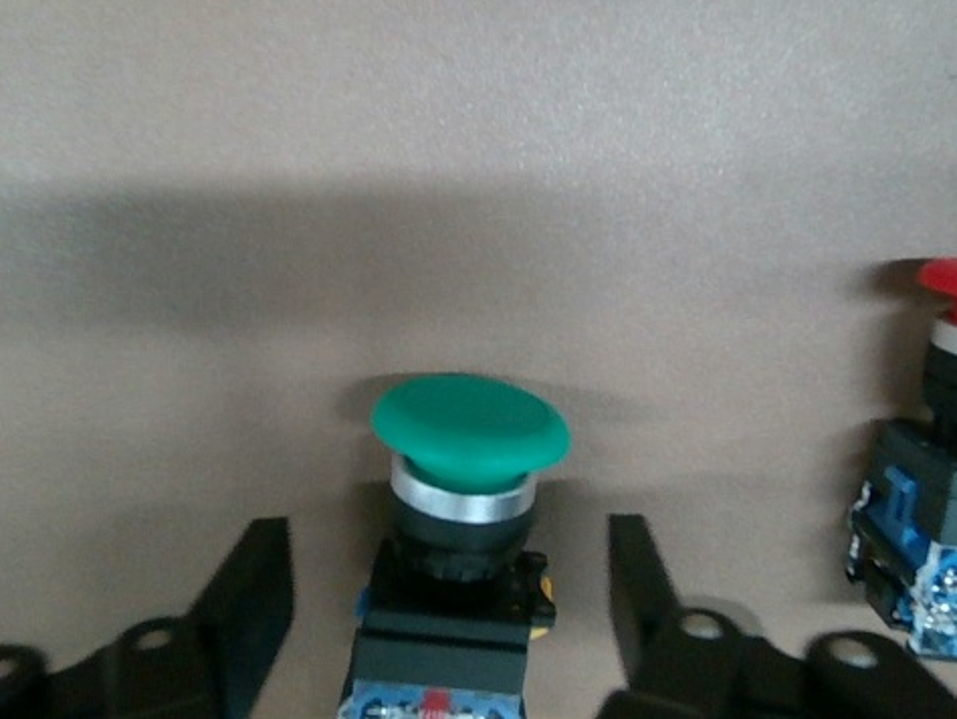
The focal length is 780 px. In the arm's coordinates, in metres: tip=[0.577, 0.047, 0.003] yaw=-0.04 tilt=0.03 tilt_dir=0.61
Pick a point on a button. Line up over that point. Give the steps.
Button: at (465, 544)
Where the gripper would land: (447, 548)
Gap right in the image ≈ 0.005 m
Gap up in the image ≈ 0.010 m
Image right, in the arm's axes = (cos(yaw), sin(yaw)) = (cos(-0.04), sin(-0.04)) = (0.999, -0.040)
Image up, in the arm's axes = (-sin(yaw), cos(yaw)) = (0.040, 0.999)
Move = gap right · image right + gap up · image up = 0.005 · (0.999, -0.040) + 0.010 · (0.040, 0.999) = (0.005, 0.010) m
New position = tip + move = (0.577, 0.047) + (0.005, 0.010) = (0.582, 0.057) m
Length of the move = √(0.005² + 0.010²) = 0.011 m
Already lined up (within 0.02 m)? 0.011 < 0.02, so yes
